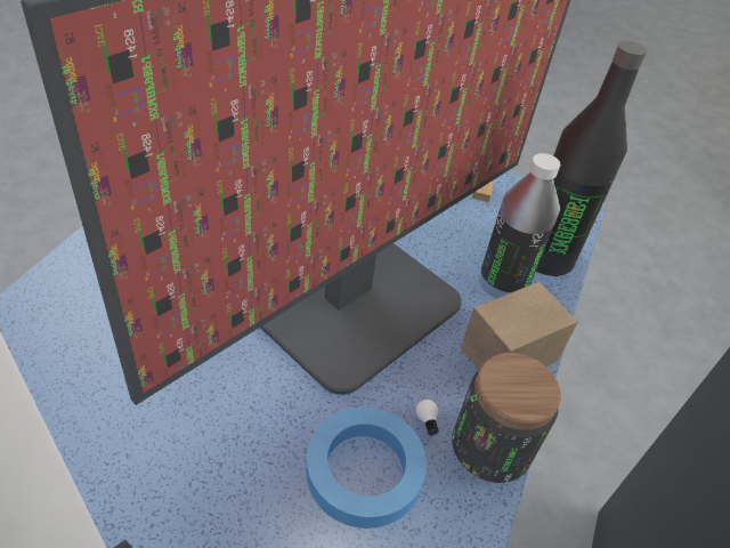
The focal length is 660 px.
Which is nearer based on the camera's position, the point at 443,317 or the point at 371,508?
the point at 371,508

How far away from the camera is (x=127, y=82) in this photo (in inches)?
15.36

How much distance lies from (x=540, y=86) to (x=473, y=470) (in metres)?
0.459

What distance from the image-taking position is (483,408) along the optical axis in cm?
59.5

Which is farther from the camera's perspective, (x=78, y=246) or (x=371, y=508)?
(x=78, y=246)

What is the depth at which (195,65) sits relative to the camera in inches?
16.47

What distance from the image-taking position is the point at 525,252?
77.1cm

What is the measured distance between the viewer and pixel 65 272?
31.17 inches

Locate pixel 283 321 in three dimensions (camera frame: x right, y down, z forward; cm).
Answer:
(-9.4, 5.4, 75.9)

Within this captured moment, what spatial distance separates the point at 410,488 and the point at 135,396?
0.262 metres

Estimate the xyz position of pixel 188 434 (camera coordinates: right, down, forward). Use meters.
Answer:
(-0.176, 0.160, 0.659)

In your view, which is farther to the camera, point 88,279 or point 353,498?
point 88,279

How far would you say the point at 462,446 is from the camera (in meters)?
0.646

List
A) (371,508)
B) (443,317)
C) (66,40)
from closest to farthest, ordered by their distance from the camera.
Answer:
(66,40) → (371,508) → (443,317)

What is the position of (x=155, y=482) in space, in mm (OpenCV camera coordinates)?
(-197, 196, 621)

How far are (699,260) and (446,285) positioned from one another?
5.461 ft

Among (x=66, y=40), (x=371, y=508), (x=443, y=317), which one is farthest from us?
(x=443, y=317)

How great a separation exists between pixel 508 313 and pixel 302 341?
229 millimetres

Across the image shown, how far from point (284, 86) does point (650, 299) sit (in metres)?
1.798

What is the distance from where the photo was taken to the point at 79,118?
381mm

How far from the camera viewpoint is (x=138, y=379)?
0.562m

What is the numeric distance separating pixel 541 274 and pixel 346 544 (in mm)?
442

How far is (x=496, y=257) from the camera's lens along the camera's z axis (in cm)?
79.5
